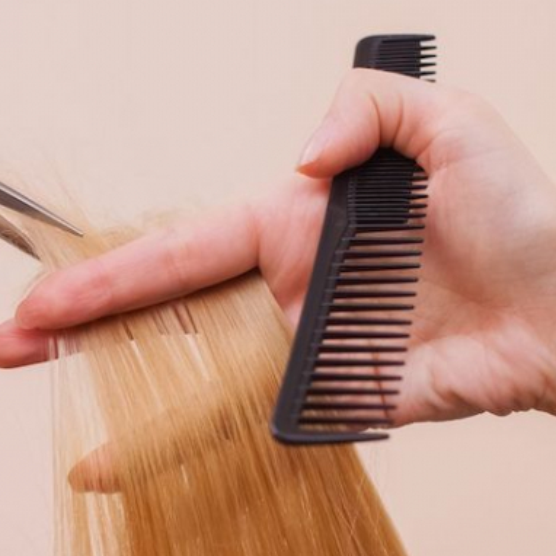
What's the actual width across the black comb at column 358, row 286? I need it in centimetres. The real-world width of the black comb at column 358, row 286 is close to 3.4 centimetres.
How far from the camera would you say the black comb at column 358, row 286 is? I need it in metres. Along the camera's viewing axis, the black comb at column 358, row 286 is 0.653 metres out.
